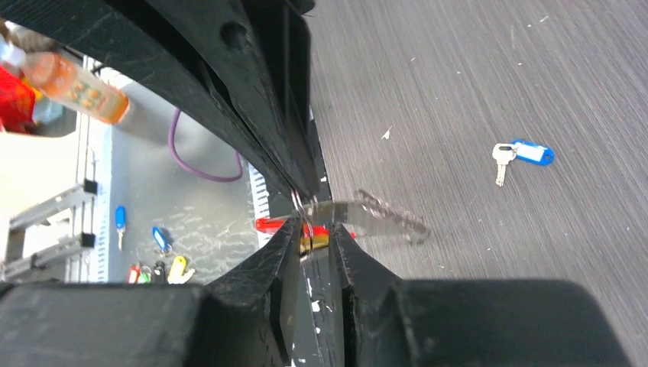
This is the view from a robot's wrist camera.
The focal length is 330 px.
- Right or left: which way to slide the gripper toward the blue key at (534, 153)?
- right
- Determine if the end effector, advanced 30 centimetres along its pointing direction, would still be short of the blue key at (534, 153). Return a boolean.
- false
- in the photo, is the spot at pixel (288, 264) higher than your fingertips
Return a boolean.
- false
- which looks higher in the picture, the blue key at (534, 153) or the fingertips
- the blue key at (534, 153)
